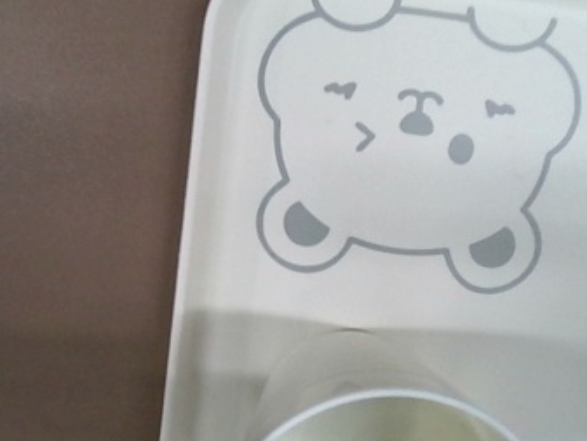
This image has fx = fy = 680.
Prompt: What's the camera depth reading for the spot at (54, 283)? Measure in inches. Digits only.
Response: 8.8

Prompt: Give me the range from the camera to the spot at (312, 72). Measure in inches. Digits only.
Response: 8.5

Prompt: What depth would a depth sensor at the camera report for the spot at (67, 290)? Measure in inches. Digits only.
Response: 8.8

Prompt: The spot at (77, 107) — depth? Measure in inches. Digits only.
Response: 8.6

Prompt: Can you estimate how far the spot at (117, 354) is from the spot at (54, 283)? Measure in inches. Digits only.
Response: 1.3

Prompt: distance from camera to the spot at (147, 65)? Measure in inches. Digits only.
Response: 8.5

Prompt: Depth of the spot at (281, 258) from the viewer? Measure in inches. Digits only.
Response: 8.7

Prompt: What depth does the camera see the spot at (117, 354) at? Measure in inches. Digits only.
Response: 8.9

